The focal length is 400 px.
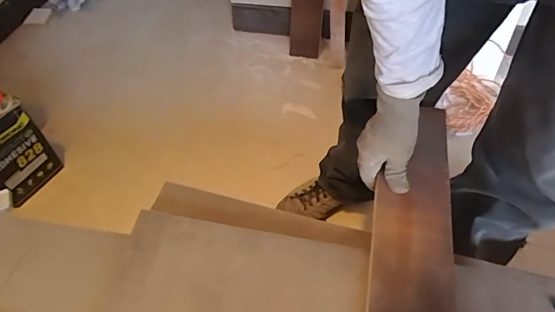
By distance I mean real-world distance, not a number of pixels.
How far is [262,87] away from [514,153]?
0.928 m

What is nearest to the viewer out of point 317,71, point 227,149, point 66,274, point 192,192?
point 66,274

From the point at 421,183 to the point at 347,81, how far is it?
0.729ft

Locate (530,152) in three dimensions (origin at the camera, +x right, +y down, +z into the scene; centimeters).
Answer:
(29.0, -0.3, 47.2)

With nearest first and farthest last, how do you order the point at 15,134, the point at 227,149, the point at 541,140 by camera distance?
the point at 541,140
the point at 15,134
the point at 227,149

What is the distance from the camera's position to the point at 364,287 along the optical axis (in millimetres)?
513

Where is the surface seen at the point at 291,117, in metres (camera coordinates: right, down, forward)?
(0.042, -0.115, 1.223)

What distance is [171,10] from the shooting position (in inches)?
72.28

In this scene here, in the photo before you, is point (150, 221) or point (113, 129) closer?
point (150, 221)

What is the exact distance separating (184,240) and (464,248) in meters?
0.404

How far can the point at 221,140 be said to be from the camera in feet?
4.026

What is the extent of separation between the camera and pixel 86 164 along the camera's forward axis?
3.894 ft

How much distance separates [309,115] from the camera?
47.83 inches

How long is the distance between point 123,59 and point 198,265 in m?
1.340

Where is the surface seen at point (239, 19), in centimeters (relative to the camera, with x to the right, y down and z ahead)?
(-13.6, -48.9, 146.5)

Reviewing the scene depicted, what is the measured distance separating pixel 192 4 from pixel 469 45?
153.9 cm

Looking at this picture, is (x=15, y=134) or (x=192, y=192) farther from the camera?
(x=15, y=134)

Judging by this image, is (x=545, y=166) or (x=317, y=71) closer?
(x=545, y=166)

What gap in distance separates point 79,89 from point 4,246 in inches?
40.15

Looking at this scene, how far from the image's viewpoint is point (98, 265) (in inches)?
22.07

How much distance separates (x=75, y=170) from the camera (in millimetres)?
1157

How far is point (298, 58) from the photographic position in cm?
140.2

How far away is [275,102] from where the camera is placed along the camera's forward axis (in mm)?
1263
